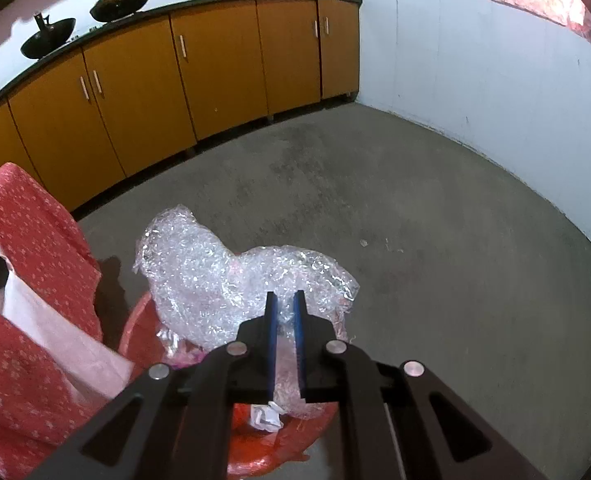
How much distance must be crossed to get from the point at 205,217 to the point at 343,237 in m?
0.46

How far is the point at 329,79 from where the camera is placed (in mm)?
1304

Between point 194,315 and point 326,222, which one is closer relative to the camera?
point 194,315

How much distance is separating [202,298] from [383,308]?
0.52 meters

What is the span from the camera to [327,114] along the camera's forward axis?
138.3 centimetres

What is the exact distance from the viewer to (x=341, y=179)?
2.999 feet

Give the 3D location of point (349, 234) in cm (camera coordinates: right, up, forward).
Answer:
(15.8, 1.7, 72.8)

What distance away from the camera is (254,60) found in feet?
3.22

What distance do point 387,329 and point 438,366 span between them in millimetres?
157

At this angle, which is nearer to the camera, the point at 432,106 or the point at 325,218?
the point at 325,218

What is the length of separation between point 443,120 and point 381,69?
1.675ft

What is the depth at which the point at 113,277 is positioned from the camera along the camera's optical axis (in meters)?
0.65

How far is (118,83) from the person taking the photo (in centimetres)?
66.9

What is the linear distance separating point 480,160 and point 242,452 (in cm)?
149.2

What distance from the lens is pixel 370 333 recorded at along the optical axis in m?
0.52

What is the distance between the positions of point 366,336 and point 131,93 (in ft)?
3.85

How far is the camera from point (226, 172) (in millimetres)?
988

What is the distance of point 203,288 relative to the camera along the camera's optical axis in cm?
13.5

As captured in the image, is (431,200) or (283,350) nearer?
(283,350)

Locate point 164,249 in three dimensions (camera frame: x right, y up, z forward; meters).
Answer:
(-0.086, -0.007, 0.150)

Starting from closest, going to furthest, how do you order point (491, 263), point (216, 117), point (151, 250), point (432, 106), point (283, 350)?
point (283, 350), point (151, 250), point (491, 263), point (216, 117), point (432, 106)

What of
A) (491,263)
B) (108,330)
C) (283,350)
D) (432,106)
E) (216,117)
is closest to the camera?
(283,350)

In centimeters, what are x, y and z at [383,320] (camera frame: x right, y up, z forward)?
(20.6, -18.7, 54.0)
